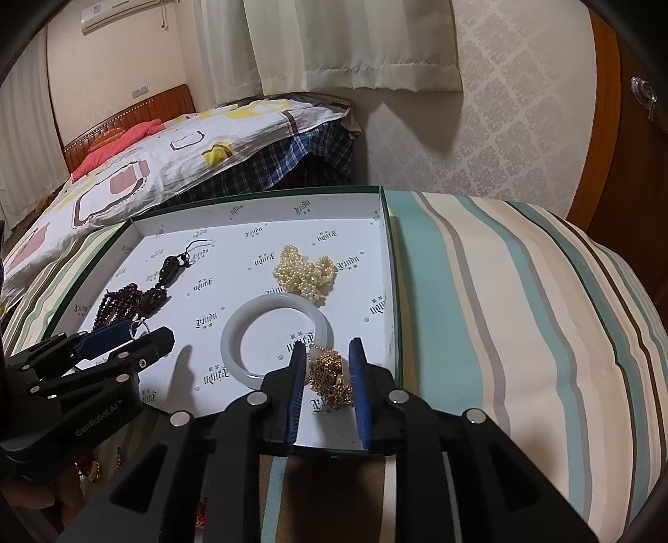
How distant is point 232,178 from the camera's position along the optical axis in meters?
0.639

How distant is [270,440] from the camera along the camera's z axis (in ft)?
0.209

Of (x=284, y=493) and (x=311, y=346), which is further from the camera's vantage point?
(x=311, y=346)

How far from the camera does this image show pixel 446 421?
2.69 inches

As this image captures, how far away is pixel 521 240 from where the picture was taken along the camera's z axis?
20.0 cm

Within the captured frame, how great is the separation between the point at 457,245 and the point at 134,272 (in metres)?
0.338

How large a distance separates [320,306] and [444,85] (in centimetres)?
60.8

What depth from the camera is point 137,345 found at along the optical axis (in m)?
0.119

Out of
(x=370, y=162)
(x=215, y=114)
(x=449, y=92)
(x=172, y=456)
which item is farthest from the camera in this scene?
(x=215, y=114)

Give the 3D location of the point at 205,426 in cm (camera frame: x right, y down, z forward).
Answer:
(-3.9, 4.6, 6.8)

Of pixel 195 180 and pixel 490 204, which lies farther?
pixel 195 180

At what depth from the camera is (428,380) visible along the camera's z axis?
0.430ft

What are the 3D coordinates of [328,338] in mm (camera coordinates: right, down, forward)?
(2, 32, 155)

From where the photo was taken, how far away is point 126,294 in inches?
7.56

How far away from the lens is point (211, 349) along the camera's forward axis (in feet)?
0.522

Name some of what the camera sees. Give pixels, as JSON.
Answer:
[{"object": "gold chain", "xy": [330, 376]}]

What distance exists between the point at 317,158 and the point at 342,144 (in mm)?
120

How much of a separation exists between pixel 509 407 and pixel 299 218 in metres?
0.238
